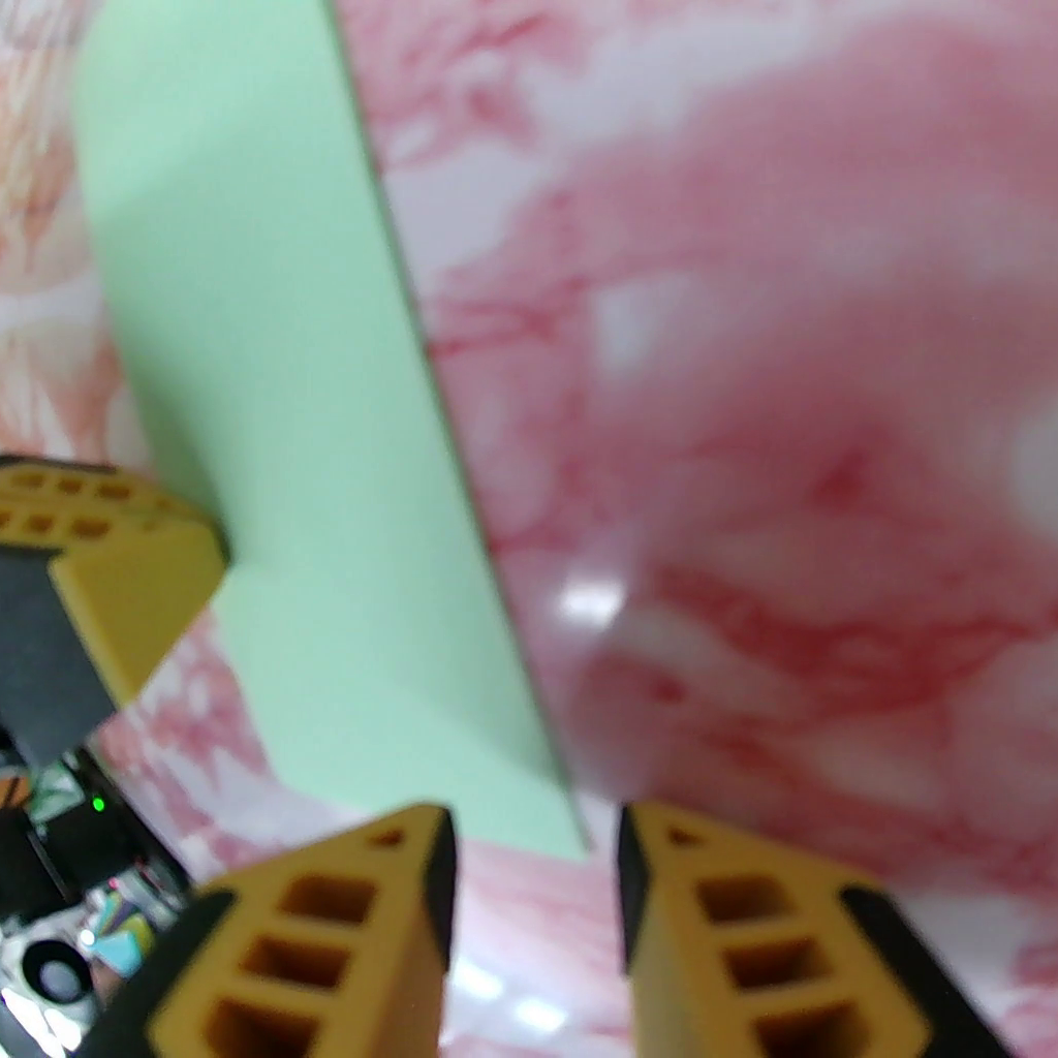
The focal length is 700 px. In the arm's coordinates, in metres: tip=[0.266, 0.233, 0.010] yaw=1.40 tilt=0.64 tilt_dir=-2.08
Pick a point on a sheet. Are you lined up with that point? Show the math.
Sheet: pixel (309, 412)
Going straight down, the gripper lands at: (595, 809)
Offset right in the picture: about -0.054 m
Offset up in the picture: about 0.057 m
Picture right, in the arm's axes = (cos(yaw), sin(yaw)) = (cos(1.40), sin(1.40)) = (0.170, 0.985)
Picture up, in the arm's axes = (-sin(yaw), cos(yaw)) = (-0.985, 0.170)
Move = offset right * picture right + offset up * picture up = -0.054 * (0.170, 0.985) + 0.057 * (-0.985, 0.170) = (-0.065, -0.043) m
Target = tip + move = (0.266, 0.233) + (-0.065, -0.043) = (0.201, 0.190) m
Length of the move = sqrt((-0.065)^2 + (-0.043)^2) = 0.078 m
Lined up (within 0.02 m)? 0.078 >= 0.02, so no
